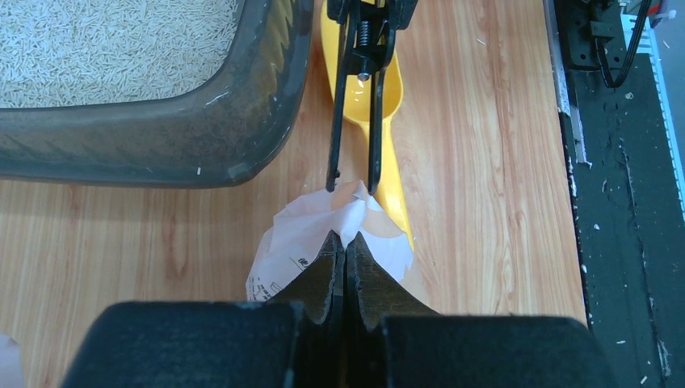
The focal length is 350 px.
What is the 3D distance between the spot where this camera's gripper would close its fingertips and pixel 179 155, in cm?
13.1

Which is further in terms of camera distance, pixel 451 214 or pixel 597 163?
pixel 597 163

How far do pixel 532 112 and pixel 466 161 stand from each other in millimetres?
94

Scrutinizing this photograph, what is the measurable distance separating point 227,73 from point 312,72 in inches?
5.94

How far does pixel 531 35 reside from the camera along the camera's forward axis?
372 millimetres

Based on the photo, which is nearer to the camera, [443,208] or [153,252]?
[153,252]

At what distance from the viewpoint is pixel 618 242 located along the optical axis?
1.100ft

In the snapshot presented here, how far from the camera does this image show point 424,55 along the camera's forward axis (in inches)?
13.69

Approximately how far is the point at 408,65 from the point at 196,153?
0.22 metres

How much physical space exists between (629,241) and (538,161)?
0.12 meters

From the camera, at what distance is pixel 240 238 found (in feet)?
0.95

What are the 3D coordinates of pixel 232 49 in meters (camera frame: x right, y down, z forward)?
(-0.064, -0.081, 0.191)

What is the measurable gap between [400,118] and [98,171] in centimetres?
24.2

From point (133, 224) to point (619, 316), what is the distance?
1.429ft

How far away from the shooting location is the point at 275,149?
0.24 m

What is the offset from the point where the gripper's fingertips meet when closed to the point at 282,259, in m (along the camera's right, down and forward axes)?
(-0.028, 0.011, 0.007)

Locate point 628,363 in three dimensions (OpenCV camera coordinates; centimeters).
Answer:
(25.3, 15.0, 31.3)

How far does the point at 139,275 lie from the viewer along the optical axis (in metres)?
0.27

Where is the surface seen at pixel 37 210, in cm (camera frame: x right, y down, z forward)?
(-24.4, 1.0, 27.0)

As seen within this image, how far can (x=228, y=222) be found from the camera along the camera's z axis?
29.0 centimetres

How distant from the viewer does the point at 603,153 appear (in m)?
0.35

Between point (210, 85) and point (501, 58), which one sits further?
point (501, 58)

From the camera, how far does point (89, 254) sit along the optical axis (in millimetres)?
270

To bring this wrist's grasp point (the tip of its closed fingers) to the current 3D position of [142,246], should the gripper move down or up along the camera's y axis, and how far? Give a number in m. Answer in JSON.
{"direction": "down", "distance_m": 0.022}

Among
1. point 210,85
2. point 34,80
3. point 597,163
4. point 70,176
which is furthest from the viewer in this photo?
point 597,163

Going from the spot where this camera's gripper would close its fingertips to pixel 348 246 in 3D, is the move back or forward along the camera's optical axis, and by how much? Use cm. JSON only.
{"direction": "back", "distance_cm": 2.5}

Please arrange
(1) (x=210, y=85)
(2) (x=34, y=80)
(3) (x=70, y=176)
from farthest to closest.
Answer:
(2) (x=34, y=80) > (3) (x=70, y=176) > (1) (x=210, y=85)
